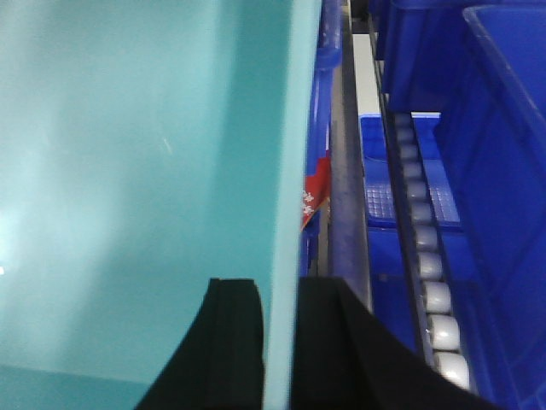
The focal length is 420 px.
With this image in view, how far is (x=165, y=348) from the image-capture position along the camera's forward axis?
0.210 metres

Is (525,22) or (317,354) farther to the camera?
(525,22)

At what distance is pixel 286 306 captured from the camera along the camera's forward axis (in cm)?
9.9

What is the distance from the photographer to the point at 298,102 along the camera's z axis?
14.6 cm

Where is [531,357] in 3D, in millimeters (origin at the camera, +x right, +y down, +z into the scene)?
(201, 129, 329)

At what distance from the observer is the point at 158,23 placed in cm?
22.0

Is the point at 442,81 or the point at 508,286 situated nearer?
the point at 508,286

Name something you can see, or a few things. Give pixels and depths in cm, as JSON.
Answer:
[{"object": "roller rails", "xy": [427, 257], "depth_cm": 45.3}]

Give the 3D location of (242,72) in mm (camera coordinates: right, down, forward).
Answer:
(-15, -62, 219)

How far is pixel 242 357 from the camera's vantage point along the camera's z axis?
8.3cm

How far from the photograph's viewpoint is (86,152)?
223 mm

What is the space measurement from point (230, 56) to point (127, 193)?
9.0 centimetres

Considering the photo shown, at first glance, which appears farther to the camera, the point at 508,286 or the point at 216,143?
the point at 508,286

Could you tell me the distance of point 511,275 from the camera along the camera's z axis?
0.366m

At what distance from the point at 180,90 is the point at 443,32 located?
42.9 cm

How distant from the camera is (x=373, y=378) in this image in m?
0.072

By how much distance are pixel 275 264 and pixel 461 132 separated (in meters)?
0.444

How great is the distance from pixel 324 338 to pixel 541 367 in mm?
311
